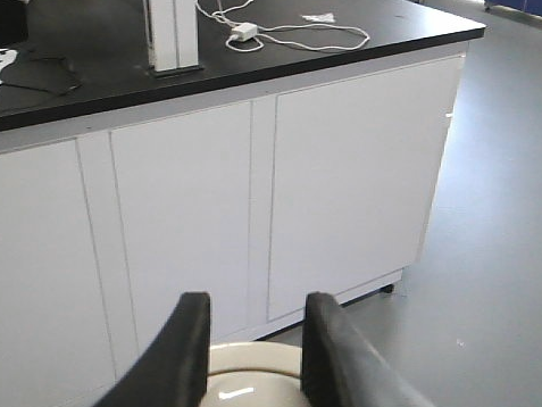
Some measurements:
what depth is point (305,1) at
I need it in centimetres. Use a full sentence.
In camera coordinates, point (305,1) has a depth of 146.5 centimetres.

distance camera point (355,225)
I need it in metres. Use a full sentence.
The camera sees point (355,225) at a depth of 1.444 metres.

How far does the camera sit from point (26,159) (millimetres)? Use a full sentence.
Point (26,159) appears at a camera distance of 910 millimetres.

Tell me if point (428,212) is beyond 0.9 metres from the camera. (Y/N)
Y.

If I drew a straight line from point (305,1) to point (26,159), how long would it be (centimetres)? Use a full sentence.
The distance of point (305,1) from point (26,159) is about 86.5 centimetres.

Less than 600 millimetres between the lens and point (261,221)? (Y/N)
N.

